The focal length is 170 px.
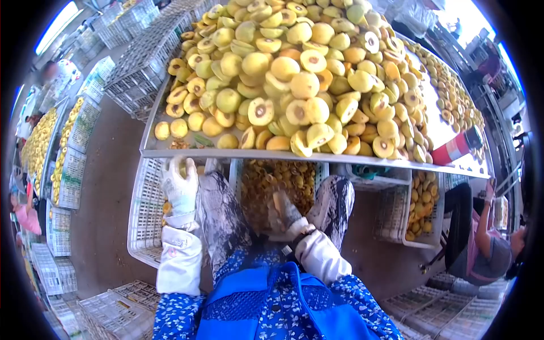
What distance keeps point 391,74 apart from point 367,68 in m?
0.074

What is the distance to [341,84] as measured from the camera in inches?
14.47

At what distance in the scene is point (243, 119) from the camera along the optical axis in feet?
1.515

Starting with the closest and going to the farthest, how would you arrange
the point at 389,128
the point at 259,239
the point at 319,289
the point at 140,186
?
the point at 319,289, the point at 389,128, the point at 259,239, the point at 140,186

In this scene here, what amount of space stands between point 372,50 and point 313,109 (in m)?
0.291

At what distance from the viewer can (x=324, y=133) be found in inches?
14.02

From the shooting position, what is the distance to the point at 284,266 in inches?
12.70

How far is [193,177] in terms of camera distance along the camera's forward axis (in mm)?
348

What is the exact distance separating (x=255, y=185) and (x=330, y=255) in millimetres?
445

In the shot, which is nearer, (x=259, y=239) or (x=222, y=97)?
(x=222, y=97)

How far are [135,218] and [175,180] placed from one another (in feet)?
1.576

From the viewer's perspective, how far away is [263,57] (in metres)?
0.339

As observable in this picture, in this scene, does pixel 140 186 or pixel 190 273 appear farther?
pixel 140 186

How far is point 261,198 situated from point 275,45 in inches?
21.92

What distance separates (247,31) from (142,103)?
59.1cm

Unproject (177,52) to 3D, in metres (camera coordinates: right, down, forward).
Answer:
(-0.408, -0.546, 0.539)

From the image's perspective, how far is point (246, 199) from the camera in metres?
0.726

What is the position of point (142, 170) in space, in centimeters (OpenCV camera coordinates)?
(-56.0, -2.3, 61.2)

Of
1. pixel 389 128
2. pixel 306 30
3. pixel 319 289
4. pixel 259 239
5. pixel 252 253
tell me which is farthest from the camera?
pixel 259 239

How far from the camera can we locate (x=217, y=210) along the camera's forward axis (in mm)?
465

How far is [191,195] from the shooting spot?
34.2cm

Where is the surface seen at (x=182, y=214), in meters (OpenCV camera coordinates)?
(-0.176, 0.078, 0.312)

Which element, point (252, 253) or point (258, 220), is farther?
point (258, 220)
